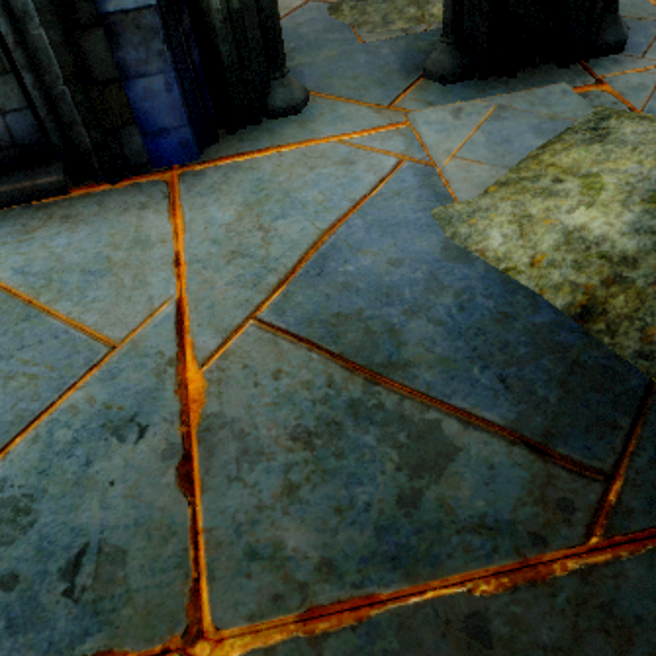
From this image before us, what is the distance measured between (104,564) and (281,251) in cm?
167

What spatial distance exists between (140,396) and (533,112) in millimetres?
2833

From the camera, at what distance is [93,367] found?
8.93 feet

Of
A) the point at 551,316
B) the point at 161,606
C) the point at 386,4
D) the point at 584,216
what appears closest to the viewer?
the point at 161,606

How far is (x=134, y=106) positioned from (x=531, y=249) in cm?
230

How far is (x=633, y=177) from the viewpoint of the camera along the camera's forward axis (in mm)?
2966

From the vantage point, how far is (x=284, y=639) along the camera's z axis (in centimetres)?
187

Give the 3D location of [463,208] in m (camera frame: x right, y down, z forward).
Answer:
(0.68, -0.60, 3.20)

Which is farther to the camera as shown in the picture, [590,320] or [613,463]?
[590,320]

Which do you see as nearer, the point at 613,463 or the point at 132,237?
the point at 613,463

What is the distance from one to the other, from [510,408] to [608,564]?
0.63m

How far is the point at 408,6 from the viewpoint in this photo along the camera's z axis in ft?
16.4

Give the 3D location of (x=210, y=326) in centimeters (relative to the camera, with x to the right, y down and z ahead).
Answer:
(-53, -1, 283)

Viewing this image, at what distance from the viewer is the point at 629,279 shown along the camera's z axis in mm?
2622

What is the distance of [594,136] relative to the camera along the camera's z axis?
11.3 ft

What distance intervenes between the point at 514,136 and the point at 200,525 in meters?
2.78

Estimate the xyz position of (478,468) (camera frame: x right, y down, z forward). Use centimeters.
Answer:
(53, 50, 221)

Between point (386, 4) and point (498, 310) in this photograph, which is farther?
point (386, 4)

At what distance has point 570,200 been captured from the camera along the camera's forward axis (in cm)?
298

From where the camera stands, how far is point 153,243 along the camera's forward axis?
3290 millimetres

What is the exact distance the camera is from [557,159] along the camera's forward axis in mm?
3344

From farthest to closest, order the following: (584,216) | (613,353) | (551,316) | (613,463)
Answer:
(584,216), (551,316), (613,353), (613,463)

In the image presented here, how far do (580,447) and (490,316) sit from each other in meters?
0.70
